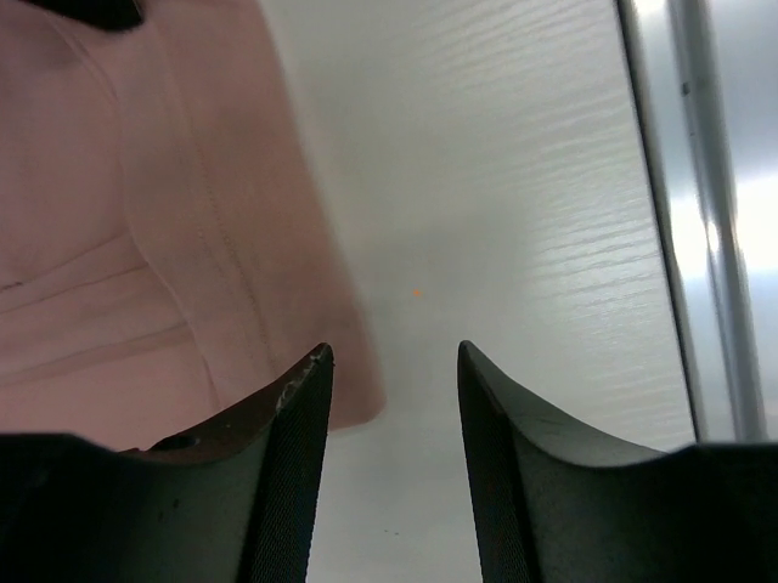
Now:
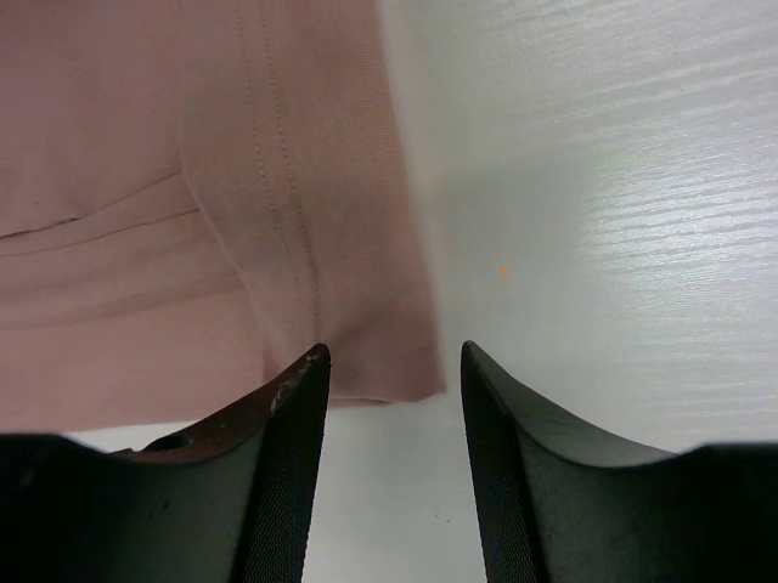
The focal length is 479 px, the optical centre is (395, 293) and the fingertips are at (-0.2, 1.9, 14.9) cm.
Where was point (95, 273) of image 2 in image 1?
[44, 330]
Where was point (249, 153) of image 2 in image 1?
[186, 216]
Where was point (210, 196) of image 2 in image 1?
[153, 250]
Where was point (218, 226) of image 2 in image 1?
[162, 277]
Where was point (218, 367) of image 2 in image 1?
[169, 410]
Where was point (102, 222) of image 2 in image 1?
[47, 285]
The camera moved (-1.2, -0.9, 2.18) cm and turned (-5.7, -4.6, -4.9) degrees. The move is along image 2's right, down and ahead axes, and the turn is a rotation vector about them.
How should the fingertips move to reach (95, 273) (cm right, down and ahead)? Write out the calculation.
Match in image 1: (44, 330)
Lens distortion: small
With the camera's turn undone = (44, 330) rotated by (5.7, 4.6, 4.9) degrees = (100, 255)
Shift in y = 255 - 273 = -18 px
Pixels from centre = 255 - 293 = -38 px
Depth = (focal length * move down - pixels from centre * move ahead) / shift = (479 * (-0.9) - (-38) * 2.18) / (-18) = (-431.1 - (-82.84)) / (-18) = -348.26 / (-18) = 19.3 cm
Right of the camera ~ -12.3 cm
Down from the camera ~ -0.8 cm
Offset = (right, down, depth) - fingertips = (-12.3, -0.8, 19.3) - (-0.2, 1.9, 14.9) = (-12.1, -2.7, 4.4) cm
Between the fingers? no
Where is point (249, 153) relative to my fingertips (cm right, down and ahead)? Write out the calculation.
Match in image 1: (186, 216)
Lens distortion: small, but the point shifts too little to triangulate reliably
Estimated depth ~ 15.5 cm
Right of the camera = (x - centre x) * depth / focal length = (249 - 395) * 15.5 / 479 = -4.7 cm
Down from the camera = (y - centre y) * depth / focal length = (153 - 293) * 15.5 / 479 = -4.5 cm
Offset = (right, down, depth) - fingertips = (-4.7, -4.5, 15.5) - (-0.2, 1.9, 14.9) = (-4.5, -6.4, 0.6) cm
Between the fingers? no
